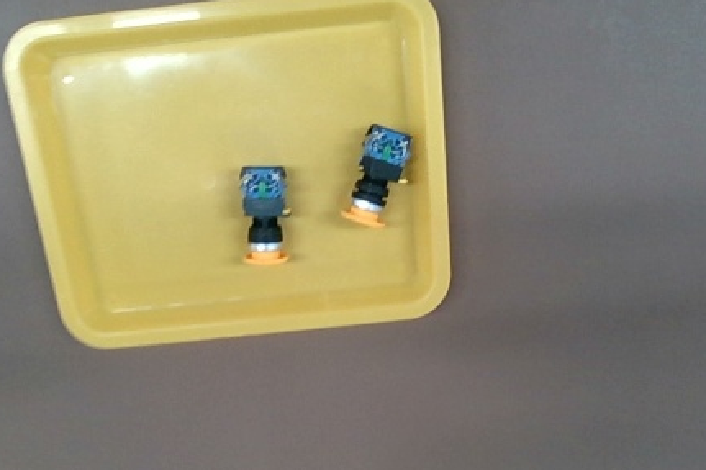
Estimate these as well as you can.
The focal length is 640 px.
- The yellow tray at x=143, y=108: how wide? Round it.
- ~34 centimeters
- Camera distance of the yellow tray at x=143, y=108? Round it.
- ~52 centimeters
